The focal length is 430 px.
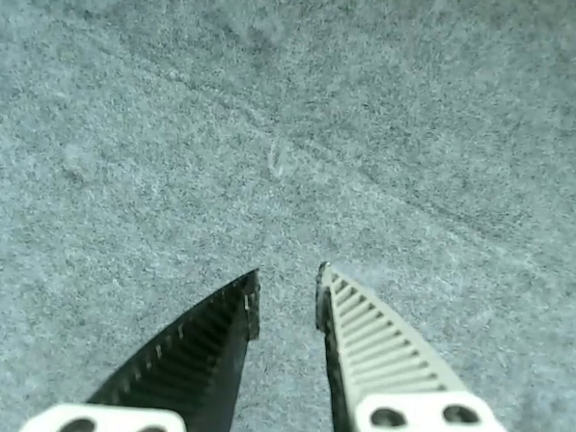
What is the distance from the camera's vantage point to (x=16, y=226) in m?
0.220

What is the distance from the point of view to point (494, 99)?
19.3cm

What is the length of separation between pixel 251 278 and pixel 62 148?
13.6 cm

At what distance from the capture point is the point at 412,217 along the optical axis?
203mm

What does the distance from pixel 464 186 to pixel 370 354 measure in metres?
0.129

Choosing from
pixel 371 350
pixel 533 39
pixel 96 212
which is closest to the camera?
pixel 371 350

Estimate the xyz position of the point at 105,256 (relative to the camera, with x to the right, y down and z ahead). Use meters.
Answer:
(-0.092, 0.021, 0.219)

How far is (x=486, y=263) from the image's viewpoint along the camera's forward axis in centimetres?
20.3

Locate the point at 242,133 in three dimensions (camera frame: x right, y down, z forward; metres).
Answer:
(-0.021, -0.039, 0.204)

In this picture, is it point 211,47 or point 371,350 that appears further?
point 211,47

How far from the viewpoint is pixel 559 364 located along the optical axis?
20.7 centimetres

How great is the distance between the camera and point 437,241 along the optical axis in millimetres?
204

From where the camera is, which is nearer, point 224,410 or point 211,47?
point 224,410

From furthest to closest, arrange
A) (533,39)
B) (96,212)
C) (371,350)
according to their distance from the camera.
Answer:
(96,212) → (533,39) → (371,350)

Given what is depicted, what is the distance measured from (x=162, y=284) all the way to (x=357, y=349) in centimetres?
14.5

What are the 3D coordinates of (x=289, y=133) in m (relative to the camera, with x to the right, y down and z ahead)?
(0.001, -0.038, 0.202)

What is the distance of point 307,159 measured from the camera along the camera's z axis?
0.668ft

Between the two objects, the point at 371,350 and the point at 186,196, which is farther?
the point at 186,196

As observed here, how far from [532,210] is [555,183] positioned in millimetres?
15

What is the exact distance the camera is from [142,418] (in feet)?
0.241

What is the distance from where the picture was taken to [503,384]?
0.691 feet

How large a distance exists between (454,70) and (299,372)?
160mm

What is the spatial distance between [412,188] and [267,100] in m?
0.078
